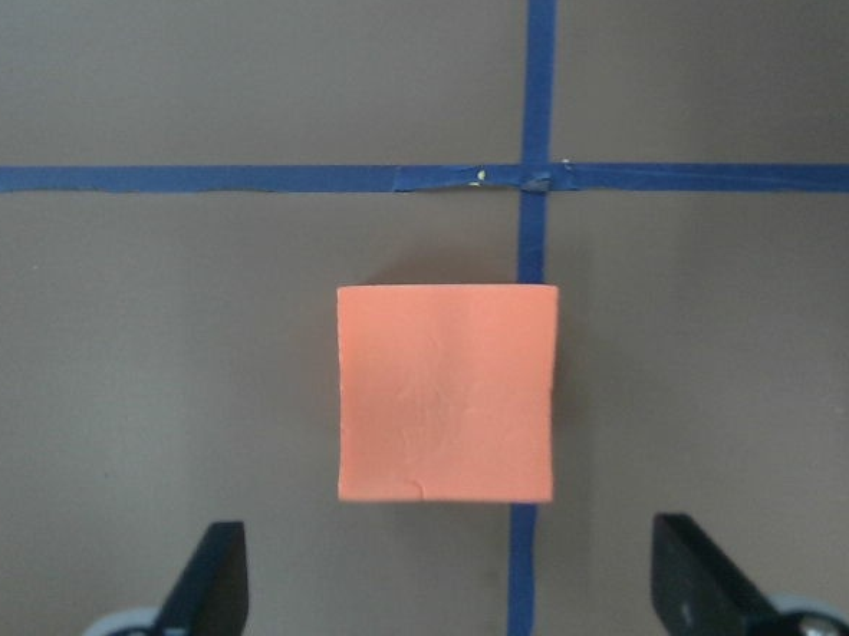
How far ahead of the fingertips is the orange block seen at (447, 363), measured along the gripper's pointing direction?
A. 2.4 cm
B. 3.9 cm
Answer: A.
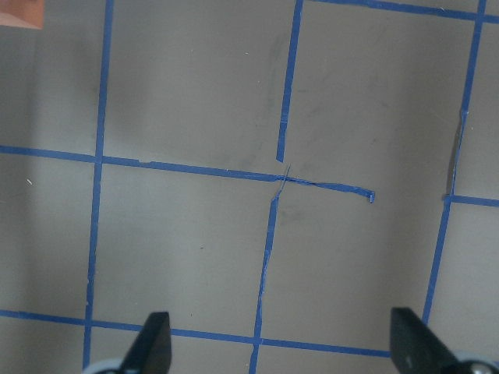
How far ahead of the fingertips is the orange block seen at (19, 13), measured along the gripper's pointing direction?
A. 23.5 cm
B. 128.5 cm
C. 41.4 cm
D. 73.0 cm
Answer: A.
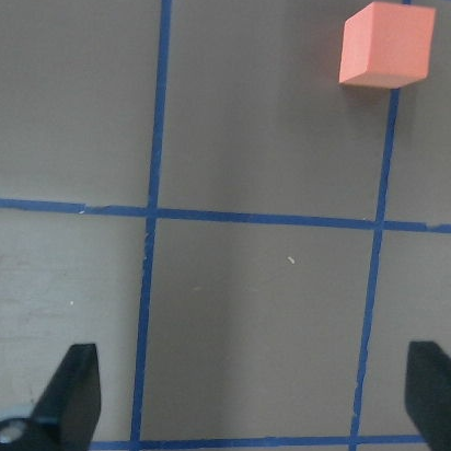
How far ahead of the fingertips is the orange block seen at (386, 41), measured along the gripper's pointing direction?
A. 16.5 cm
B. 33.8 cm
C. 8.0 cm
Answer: B.
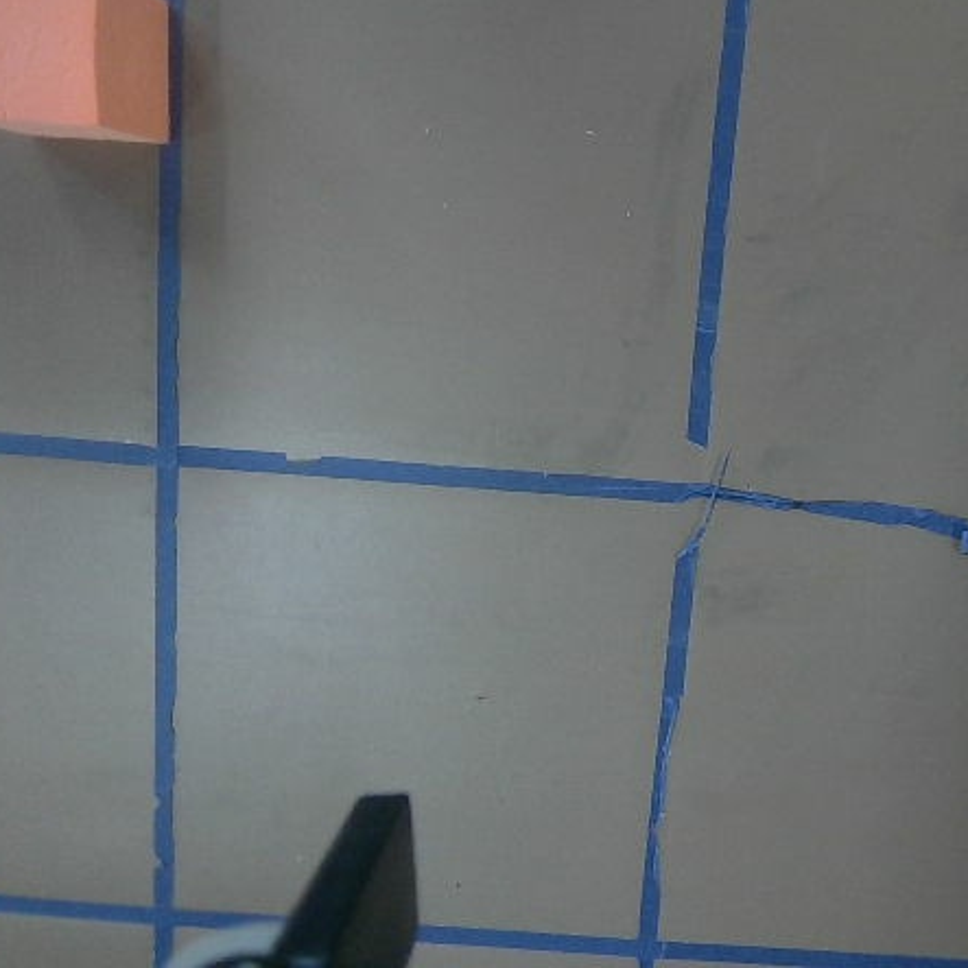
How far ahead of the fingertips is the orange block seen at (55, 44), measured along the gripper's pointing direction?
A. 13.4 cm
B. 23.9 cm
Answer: B.
